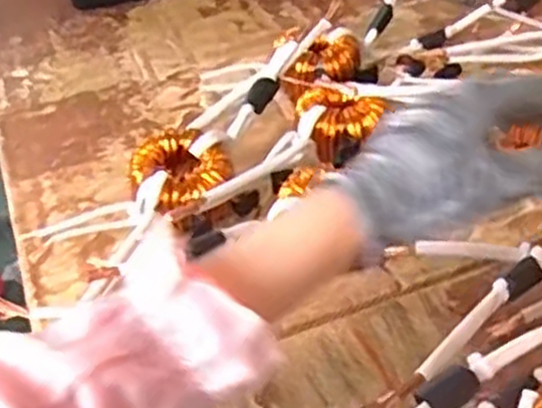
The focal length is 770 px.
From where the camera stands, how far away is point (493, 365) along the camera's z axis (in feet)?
1.295

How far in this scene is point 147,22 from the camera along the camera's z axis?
851mm

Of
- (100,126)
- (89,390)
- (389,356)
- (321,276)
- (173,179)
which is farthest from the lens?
(100,126)

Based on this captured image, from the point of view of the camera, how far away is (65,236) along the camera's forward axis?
22.82 inches

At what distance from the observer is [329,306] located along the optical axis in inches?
20.89

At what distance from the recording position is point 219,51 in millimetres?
796

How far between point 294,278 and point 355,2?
573mm

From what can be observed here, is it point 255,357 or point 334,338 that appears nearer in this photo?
point 255,357

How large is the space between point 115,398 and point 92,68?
53.5cm

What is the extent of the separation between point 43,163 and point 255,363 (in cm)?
40.6

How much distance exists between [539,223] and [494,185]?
0.242 m

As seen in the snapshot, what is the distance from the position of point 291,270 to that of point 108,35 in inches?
21.95

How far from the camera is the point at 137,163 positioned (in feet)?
1.908

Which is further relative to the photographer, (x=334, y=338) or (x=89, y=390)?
(x=334, y=338)

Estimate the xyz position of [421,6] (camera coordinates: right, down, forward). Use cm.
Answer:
(16.4, -21.5, 83.9)

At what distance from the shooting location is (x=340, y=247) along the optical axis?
35.3 cm

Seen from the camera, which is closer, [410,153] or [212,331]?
[212,331]

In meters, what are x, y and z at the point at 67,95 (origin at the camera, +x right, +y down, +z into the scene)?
(-0.196, -0.104, 0.754)

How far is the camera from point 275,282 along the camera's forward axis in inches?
13.82

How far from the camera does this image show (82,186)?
2.125 ft

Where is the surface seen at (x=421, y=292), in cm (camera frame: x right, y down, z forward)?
(10.5, 6.2, 53.0)

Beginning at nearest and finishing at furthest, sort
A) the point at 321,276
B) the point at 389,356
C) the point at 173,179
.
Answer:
1. the point at 321,276
2. the point at 389,356
3. the point at 173,179

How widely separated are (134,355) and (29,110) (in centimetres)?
47.8
